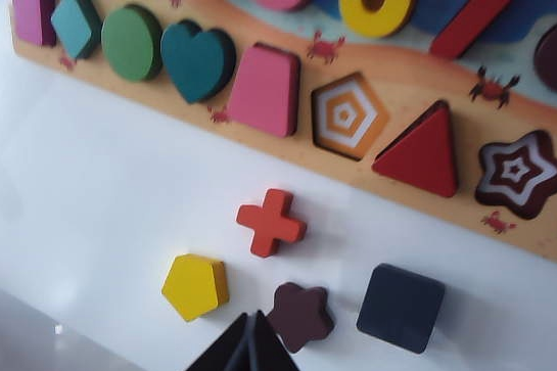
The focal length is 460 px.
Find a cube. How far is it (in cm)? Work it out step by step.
Pixel: (401, 306)
Edge pixels: (388, 343), (412, 272)
Size in the image = sqrt((412 - 388)^2 + (343 - 272)^2) = 75 px
Actual size ≈ 3.4 cm
Distance from the camera = focal length * actual size / size in the image = 460 * 3.4 / 75 = 20.9 cm
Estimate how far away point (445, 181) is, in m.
0.19
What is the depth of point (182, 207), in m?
0.25
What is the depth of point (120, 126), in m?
0.26
